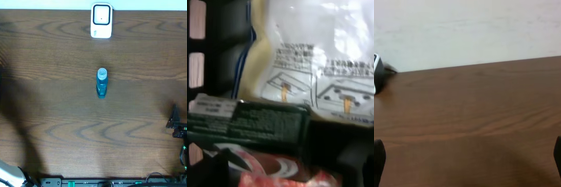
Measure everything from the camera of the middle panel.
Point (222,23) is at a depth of sixteen centimetres.
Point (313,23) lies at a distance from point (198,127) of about eight centimetres.
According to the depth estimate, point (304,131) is ten centimetres from the camera.
